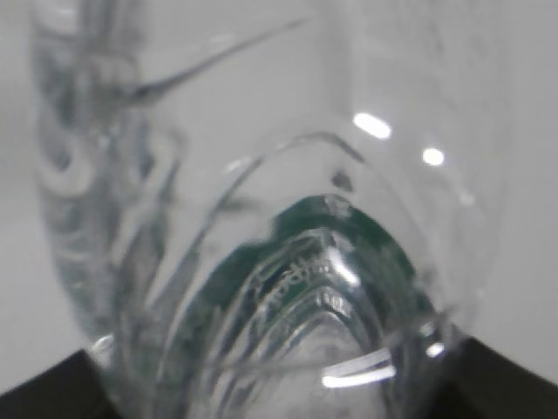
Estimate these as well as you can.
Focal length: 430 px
1. What is the depth value of point (492, 78)? In m, please. Digits only.
0.366
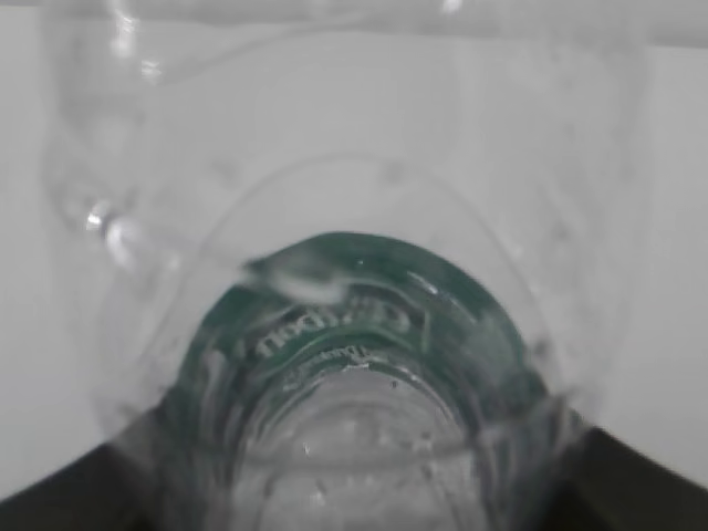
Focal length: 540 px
2. What is the depth value of point (634, 299)? In m, please. Digits only.
0.203
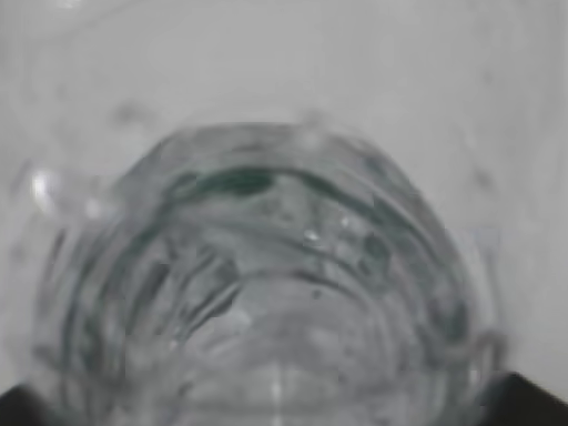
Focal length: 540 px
3. What is the depth value of point (549, 246)? In m, please. Digits only.
0.198
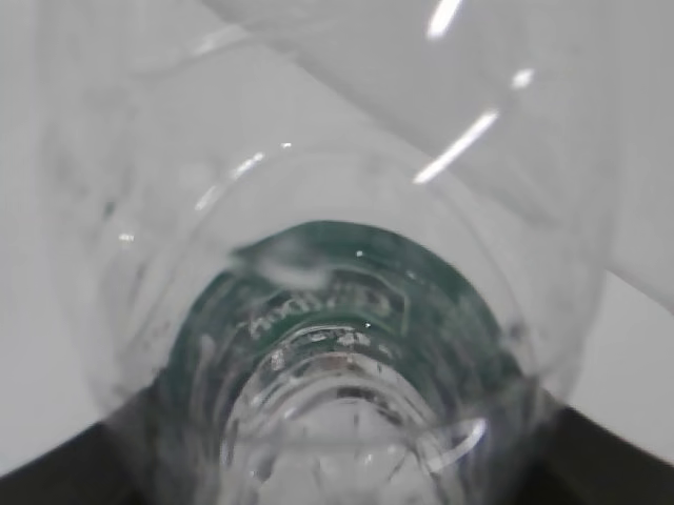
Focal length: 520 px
4. What is the depth value of point (79, 69)? In m, please. Digits only.
0.326
